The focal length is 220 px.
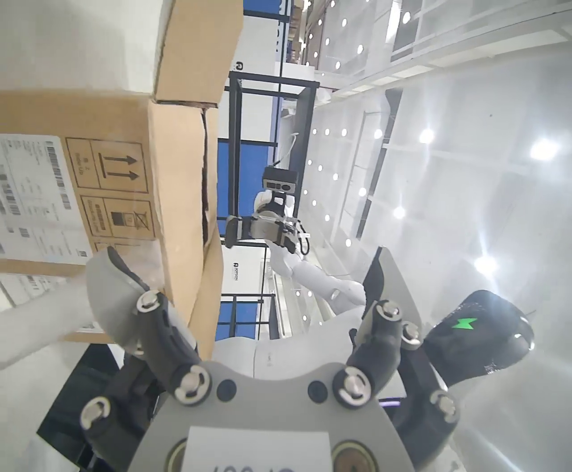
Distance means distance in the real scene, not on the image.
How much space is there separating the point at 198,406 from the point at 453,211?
16.903ft

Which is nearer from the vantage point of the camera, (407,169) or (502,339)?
(502,339)

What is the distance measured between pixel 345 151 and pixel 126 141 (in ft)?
20.845

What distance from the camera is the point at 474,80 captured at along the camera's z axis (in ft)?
10.927

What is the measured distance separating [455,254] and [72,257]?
5226mm

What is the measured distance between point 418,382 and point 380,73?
571.6 cm

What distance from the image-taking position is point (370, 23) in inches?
170.09

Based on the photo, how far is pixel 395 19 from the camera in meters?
3.758

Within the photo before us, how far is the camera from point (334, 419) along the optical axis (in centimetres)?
5.1

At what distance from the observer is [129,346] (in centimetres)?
8.1

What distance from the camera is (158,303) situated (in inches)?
3.06

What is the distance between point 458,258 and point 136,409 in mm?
5210

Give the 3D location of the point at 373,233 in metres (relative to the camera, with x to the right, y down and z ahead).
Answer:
(2.487, -0.159, 5.283)

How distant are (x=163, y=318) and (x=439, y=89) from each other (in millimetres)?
5703

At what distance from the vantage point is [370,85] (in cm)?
451.9

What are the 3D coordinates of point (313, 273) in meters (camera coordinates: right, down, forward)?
(0.144, 0.118, 0.759)

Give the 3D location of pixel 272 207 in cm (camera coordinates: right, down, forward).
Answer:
(-0.1, -7.4, 48.3)

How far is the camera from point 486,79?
3194 millimetres

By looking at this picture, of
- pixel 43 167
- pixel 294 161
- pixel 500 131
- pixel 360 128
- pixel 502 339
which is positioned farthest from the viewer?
pixel 360 128

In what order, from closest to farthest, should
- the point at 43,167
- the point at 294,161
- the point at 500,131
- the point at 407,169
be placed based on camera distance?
1. the point at 43,167
2. the point at 294,161
3. the point at 500,131
4. the point at 407,169

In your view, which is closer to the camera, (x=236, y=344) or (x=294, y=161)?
(x=236, y=344)

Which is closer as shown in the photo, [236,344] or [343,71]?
[236,344]

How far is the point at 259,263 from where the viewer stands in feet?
11.589
